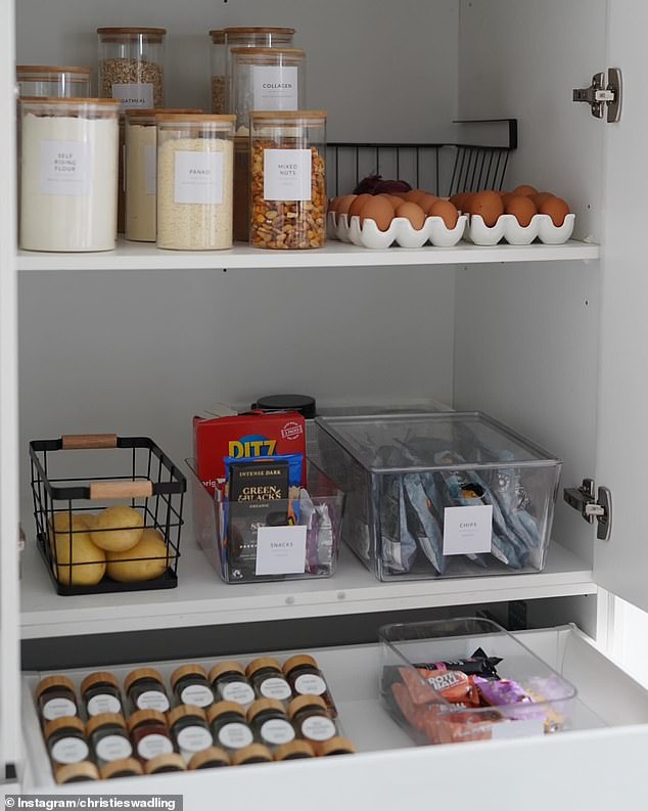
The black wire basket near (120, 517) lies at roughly 2.3 m from the camera.
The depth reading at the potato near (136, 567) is 2.3 m.
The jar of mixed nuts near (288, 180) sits 2.3 m from the camera.
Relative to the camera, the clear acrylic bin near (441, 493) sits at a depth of 2.4 m.
